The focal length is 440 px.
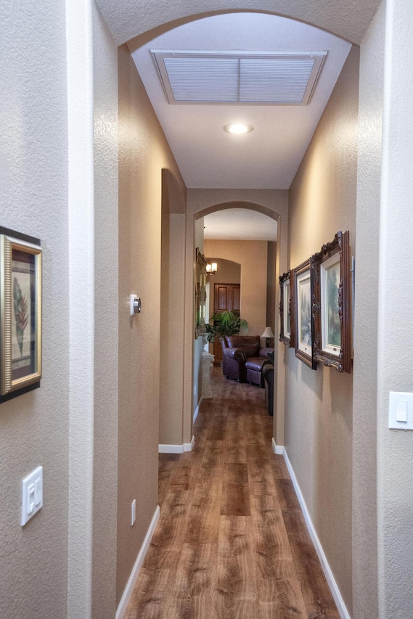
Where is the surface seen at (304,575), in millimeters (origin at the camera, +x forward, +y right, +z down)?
(2398, 544, 1476)

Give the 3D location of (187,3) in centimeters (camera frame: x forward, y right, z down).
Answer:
(149, -6, -101)

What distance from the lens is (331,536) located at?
7.48ft

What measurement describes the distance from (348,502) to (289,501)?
151 centimetres

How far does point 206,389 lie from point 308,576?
5036 millimetres

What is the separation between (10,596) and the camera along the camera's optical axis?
0.99 metres

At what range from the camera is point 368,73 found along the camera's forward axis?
4.70 feet

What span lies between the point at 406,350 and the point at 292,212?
9.86 feet

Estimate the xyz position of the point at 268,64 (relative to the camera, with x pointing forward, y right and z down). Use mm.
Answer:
(2145, 298, -1179)

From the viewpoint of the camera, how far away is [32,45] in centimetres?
109

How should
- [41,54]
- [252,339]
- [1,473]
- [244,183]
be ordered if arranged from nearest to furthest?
[1,473]
[41,54]
[244,183]
[252,339]

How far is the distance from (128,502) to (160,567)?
0.61 metres

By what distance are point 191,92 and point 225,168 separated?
142 centimetres

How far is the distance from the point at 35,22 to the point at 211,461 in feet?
12.6

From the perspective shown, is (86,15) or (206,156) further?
(206,156)

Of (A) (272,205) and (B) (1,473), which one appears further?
(A) (272,205)

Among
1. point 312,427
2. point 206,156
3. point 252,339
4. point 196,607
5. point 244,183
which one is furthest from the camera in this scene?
point 252,339

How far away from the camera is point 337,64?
7.05ft

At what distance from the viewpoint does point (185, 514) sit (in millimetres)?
3121

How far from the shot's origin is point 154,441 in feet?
9.31

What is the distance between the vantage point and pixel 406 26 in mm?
1272

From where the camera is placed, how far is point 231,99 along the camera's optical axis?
2482mm

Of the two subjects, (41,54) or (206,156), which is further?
(206,156)
